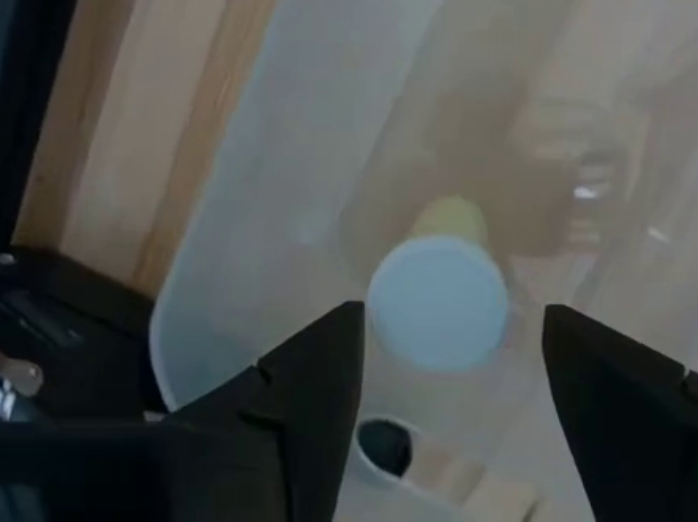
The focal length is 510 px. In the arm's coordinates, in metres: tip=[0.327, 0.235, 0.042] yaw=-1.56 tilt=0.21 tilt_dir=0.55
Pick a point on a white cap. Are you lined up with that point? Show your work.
White cap: at (433, 295)
Spot straight below the gripper: (464, 331)
Gap right in the image ≈ -0.006 m
Gap up in the image ≈ 0.010 m
Image right, in the arm's axes = (cos(yaw), sin(yaw)) = (cos(-1.56), sin(-1.56)) = (0.011, -1.000)
Image up, in the arm's axes = (-sin(yaw), cos(yaw)) = (1.000, 0.011)
Move = gap right × image right + gap up × image up = -0.006 × (0.011, -1.000) + 0.010 × (1.000, 0.011) = (0.010, 0.006) m
Target = tip + move = (0.327, 0.235) + (0.010, 0.006) = (0.337, 0.241) m
Length of the move = √(0.010² + 0.006²) = 0.012 m
Lined up (within 0.02 m)? 0.012 < 0.02, so yes
